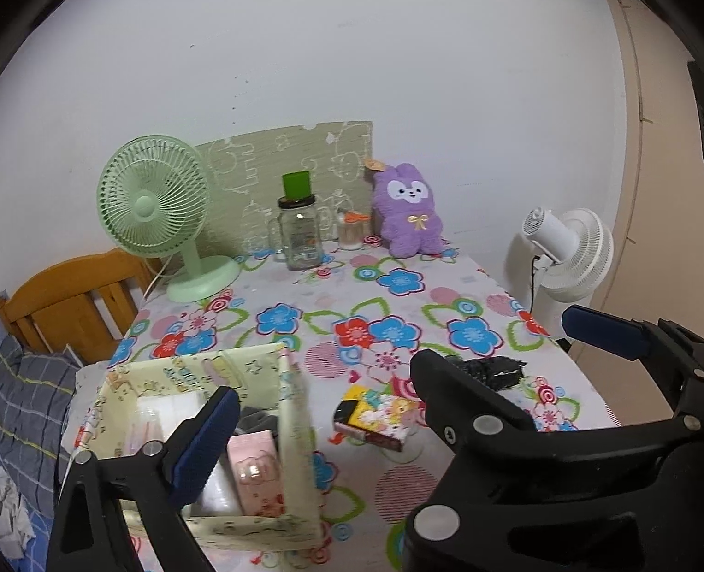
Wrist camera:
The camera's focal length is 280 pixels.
camera to pixel 147,208 distance pls
Answer: Maybe 341 millimeters.
So how far is pixel 147,208 from pixel 226,85?
Answer: Roughly 334 millimeters in a straight line.
As seen in the photo, which lies farther from the camera: pixel 143,118 or pixel 387,420?
Answer: The farther one is pixel 143,118.
Does the camera see pixel 136,232 at a greater distance than pixel 226,85?
Answer: No.
Given 200 millimeters, is pixel 372,81 nearer the camera than that?
Answer: No.
What's the z-distance of pixel 473,292 from the camera?
Answer: Close to 453 millimeters.
